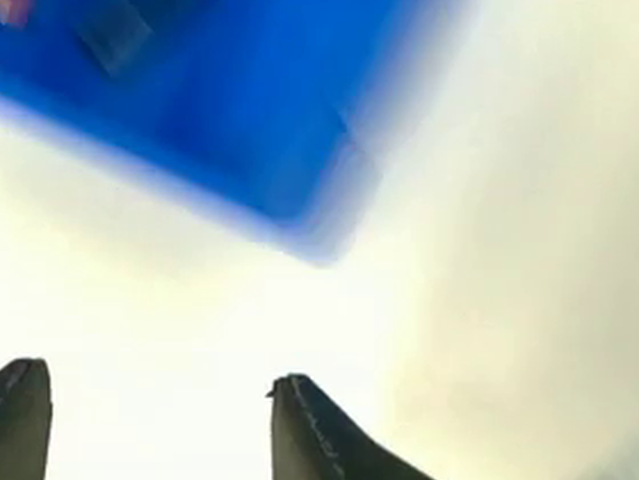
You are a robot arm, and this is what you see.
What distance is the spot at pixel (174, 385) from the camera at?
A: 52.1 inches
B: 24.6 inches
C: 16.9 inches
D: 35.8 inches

C

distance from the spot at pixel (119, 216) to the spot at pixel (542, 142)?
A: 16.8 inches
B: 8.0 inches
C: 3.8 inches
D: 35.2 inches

B

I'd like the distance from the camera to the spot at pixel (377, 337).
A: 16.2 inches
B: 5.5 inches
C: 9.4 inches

A

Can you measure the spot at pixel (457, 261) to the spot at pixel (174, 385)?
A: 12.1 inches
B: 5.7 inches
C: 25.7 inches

B

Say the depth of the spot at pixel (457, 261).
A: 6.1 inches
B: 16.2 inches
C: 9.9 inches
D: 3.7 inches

B

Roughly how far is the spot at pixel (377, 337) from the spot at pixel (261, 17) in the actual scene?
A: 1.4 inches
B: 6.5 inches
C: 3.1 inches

B

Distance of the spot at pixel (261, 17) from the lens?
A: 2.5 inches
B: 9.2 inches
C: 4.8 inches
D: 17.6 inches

D

